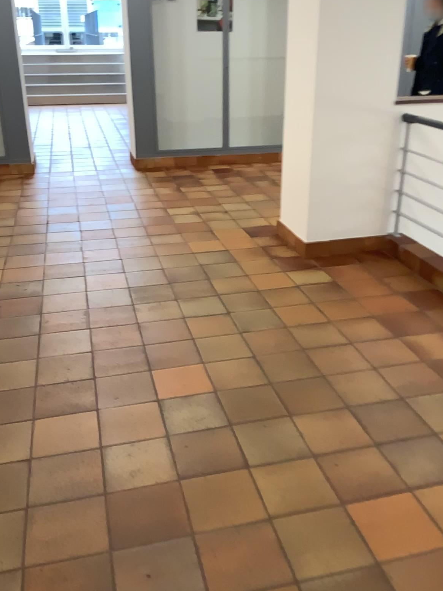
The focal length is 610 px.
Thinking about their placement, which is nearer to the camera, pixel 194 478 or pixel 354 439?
pixel 194 478

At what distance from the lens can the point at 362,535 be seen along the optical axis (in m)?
1.92

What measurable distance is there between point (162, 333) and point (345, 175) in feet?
5.67

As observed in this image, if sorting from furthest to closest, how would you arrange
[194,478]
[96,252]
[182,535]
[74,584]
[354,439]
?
[96,252] > [354,439] > [194,478] > [182,535] > [74,584]

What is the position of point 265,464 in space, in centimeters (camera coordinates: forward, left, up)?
(223, -16, -61)

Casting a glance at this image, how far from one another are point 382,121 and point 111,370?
2.42 meters

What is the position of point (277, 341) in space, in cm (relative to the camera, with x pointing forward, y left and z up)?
(307, -28, -23)

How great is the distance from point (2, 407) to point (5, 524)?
2.23ft

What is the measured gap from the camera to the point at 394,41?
372 cm

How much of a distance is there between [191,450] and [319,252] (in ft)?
7.20

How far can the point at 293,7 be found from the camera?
3869 mm

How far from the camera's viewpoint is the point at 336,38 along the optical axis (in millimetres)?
3625

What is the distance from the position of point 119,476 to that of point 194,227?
279cm

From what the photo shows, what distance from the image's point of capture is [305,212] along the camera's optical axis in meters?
4.11

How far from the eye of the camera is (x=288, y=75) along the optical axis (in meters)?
4.06

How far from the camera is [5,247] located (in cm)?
435

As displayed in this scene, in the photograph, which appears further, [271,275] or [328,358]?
[271,275]

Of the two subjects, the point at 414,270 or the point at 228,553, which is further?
the point at 414,270

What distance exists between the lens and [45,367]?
284 centimetres

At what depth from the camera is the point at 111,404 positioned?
2575 mm

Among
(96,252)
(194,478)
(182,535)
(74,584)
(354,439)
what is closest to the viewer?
(74,584)

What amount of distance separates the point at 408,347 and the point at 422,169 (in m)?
1.64

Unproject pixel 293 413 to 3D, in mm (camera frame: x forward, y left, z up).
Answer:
(2516, -299, -483)
